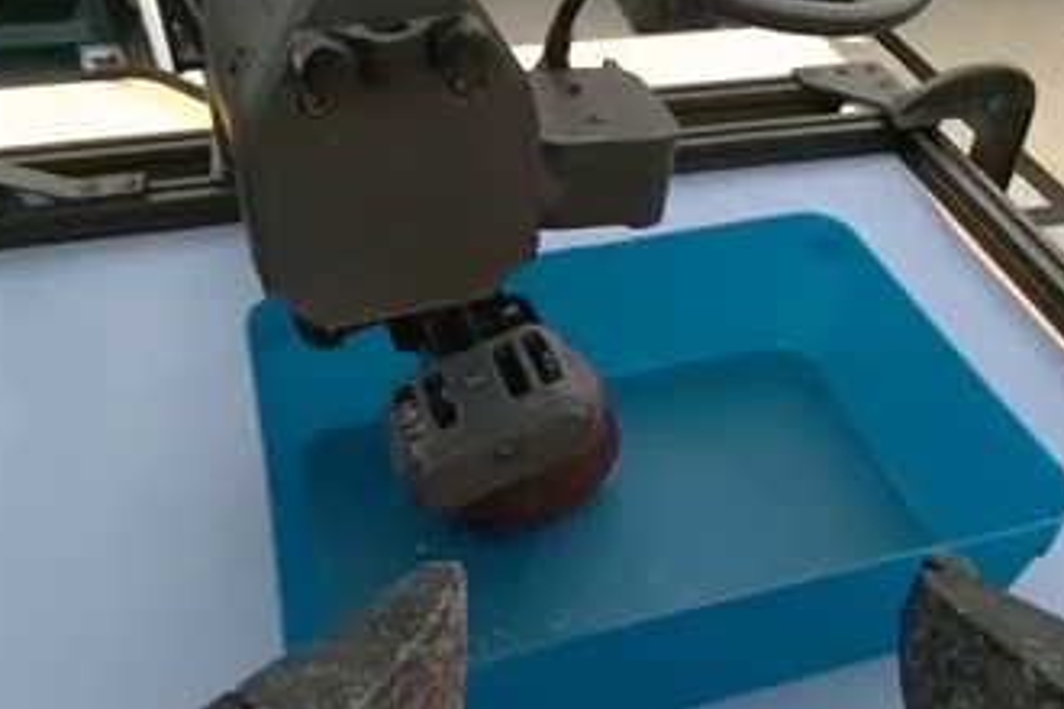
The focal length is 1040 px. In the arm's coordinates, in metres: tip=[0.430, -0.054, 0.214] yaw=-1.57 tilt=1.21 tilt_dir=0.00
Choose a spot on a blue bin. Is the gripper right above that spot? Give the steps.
Blue bin: at (955, 449)
Spot straight below the gripper: below the image
Gap right in the image ≈ 0.131 m
Gap up in the image ≈ 0.215 m
Image right, in the arm's axes = (cos(yaw), sin(yaw)) = (cos(-1.57), sin(-1.57)) = (0.001, -1.000)
Image up, in the arm's axes = (-sin(yaw), cos(yaw)) = (1.000, 0.001)
Move = gap right × image right + gap up × image up = 0.131 × (0.001, -1.000) + 0.215 × (1.000, 0.001) = (0.215, -0.131) m
New position = tip + move = (0.430, -0.054) + (0.215, -0.131) = (0.645, -0.185) m
Distance to move = √(0.215² + (-0.131)²) = 0.252 m
Lined up (within 0.02 m)? 0.252 ≥ 0.02, so no
